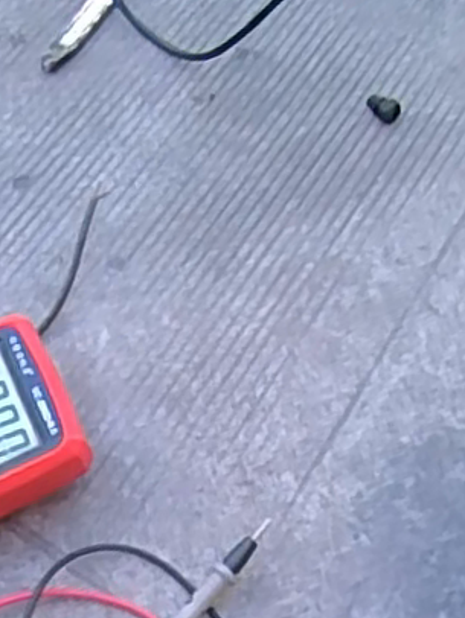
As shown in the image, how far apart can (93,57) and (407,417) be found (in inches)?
12.79

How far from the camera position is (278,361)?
1.788 feet

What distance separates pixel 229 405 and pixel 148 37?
282mm

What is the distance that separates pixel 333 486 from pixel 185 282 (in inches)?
5.86

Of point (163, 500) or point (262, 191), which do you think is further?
point (262, 191)

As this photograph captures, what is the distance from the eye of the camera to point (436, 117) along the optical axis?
637 mm

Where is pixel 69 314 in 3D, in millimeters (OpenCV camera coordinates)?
(-96, 3, 554)

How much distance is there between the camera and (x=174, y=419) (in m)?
0.527

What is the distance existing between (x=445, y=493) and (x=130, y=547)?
0.545ft

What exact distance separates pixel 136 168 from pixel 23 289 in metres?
0.112

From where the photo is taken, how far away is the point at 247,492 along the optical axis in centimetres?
50.8

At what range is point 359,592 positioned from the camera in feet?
1.584

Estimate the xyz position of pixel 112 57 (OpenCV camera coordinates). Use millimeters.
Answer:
(-83, -174, 650)

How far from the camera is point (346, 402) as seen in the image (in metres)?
0.534

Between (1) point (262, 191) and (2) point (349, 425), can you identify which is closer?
(2) point (349, 425)

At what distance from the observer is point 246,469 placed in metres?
0.513

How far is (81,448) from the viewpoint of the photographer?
0.466 metres

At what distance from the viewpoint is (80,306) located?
557 millimetres

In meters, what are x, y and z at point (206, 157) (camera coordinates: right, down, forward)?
(-0.017, -0.098, 0.616)

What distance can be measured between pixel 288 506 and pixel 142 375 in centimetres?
10.9
